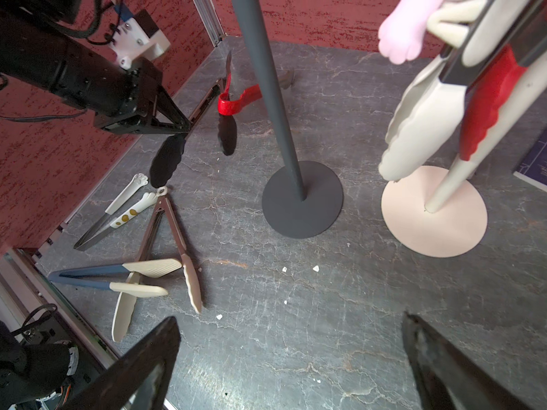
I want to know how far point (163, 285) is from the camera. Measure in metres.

0.402

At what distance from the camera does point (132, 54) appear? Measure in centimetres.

29.6

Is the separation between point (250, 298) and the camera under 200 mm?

no

